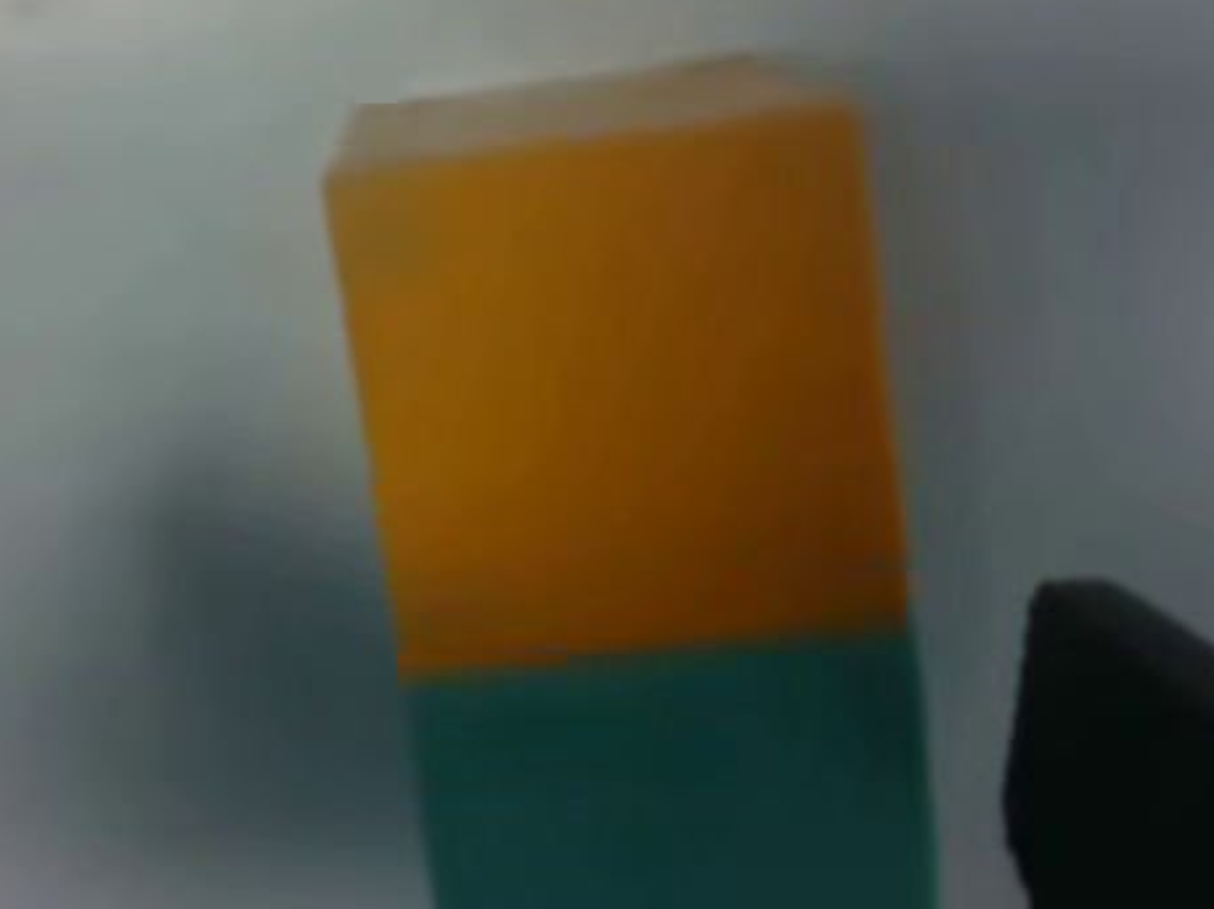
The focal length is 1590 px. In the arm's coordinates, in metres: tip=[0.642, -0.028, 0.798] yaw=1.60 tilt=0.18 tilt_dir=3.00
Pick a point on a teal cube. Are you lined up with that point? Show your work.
Teal cube: pixel (677, 791)
Spot straight below the gripper: (454, 692)
Gap right in the picture ≈ 0.015 m
Gap up in the picture ≈ -0.004 m
Picture right, in the arm's axes = (cos(yaw), sin(yaw)) = (cos(1.60), sin(1.60)) = (-0.029, 1.000)
Picture up, in the arm's axes = (-sin(yaw), cos(yaw)) = (-1.000, -0.029)
Move = gap right × picture right + gap up × picture up = 0.015 × (-0.029, 1.000) + (-0.004) × (-1.000, -0.029) = (0.004, 0.015) m
New position = tip + move = (0.642, -0.028) + (0.004, 0.015) = (0.646, -0.013) m
Distance to move = √(0.004² + 0.015²) = 0.016 m
Lined up (within 0.02 m)? 0.016 < 0.02, so yes
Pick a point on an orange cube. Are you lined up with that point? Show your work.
Orange cube: pixel (624, 380)
Spot straight below the gripper: (454, 692)
Gap right in the picture ≈ 0.011 m
Gap up in the picture ≈ 0.026 m
Picture right, in the arm's axes = (cos(yaw), sin(yaw)) = (cos(1.60), sin(1.60)) = (-0.029, 1.000)
Picture up, in the arm's axes = (-sin(yaw), cos(yaw)) = (-1.000, -0.029)
Move = gap right × picture right + gap up × picture up = 0.011 × (-0.029, 1.000) + 0.026 × (-1.000, -0.029) = (-0.026, 0.010) m
New position = tip + move = (0.642, -0.028) + (-0.026, 0.010) = (0.616, -0.018) m
Distance to move = √((-0.026)² + 0.010²) = 0.028 m
Lined up (within 0.02 m)? 0.028 ≥ 0.02, so no
